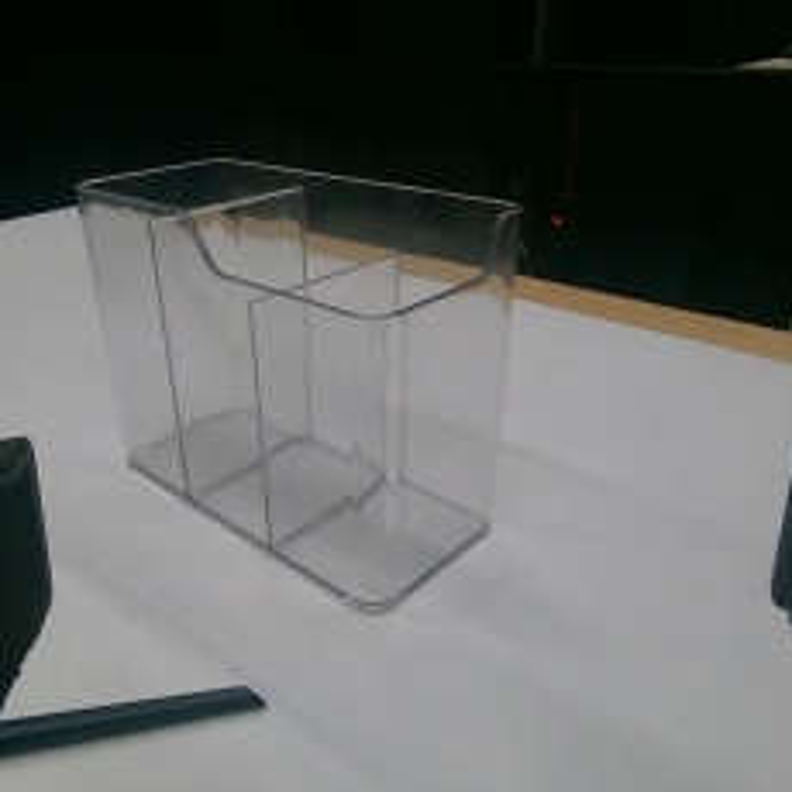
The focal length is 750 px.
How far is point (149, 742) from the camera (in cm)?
17.1
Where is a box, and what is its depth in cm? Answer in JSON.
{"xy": [363, 432], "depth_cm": 18.0}
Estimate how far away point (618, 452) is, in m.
0.28
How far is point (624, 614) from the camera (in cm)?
20.5
